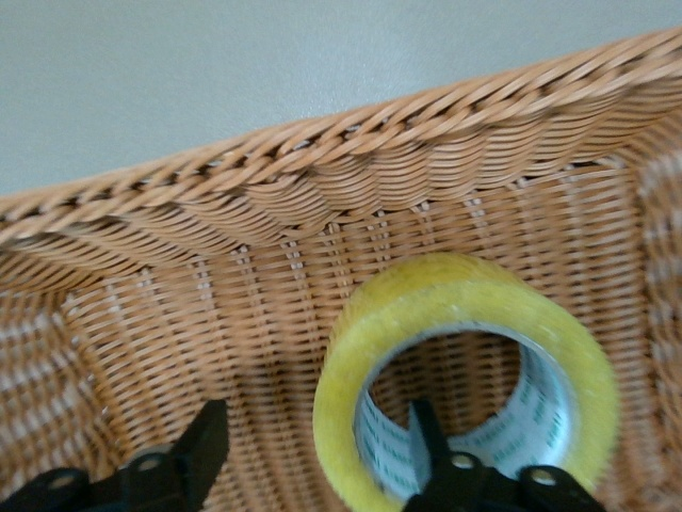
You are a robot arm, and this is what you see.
Query: Where in the image can you see the tape?
Result: column 457, row 285
Query: Give a pixel on any basket wall, and its distance along the optical axis in cm.
Result: column 373, row 140, 13 centimeters
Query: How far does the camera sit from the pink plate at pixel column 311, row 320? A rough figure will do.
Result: I can't see the pink plate here.
Query: Camera distance of point column 589, row 29? A rough figure will do.
Result: About 18 centimeters
Query: Give the depth of point column 562, row 344 relative to the camera. A rough figure will do.
Result: About 14 centimeters
